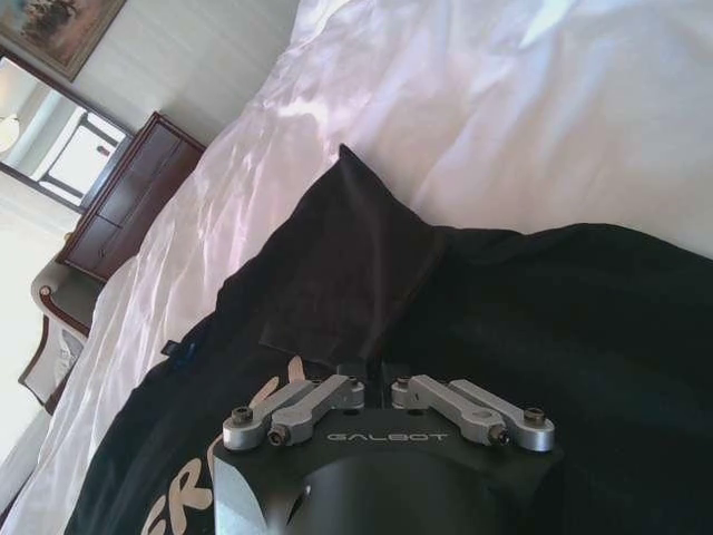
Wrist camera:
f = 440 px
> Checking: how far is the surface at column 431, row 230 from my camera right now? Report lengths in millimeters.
261
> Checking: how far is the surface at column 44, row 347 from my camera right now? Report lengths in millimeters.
3154
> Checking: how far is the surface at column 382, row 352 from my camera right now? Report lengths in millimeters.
242
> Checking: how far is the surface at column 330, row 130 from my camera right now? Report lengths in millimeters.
538
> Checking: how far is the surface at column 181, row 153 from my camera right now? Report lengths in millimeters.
2750
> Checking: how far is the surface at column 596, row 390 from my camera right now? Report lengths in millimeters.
155
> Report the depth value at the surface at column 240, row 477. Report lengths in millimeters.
107
